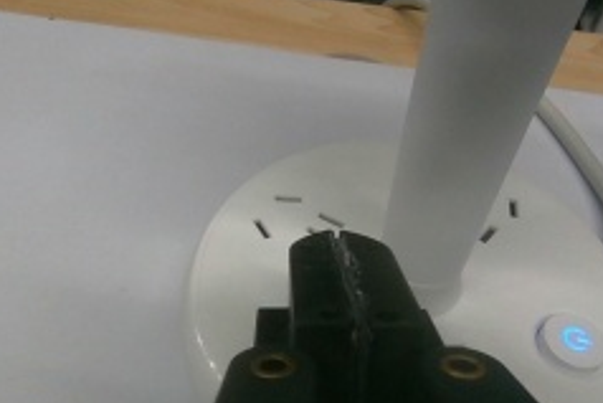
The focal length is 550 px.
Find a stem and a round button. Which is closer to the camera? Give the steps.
Stem: pixel (485, 110), depth ≈ 9.3 cm
Round button: pixel (571, 340), depth ≈ 13.2 cm
Depths: 9.3 < 13.2
Closer: stem
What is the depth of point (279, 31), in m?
0.320
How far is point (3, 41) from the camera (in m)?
0.266
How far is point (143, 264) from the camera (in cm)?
18.2
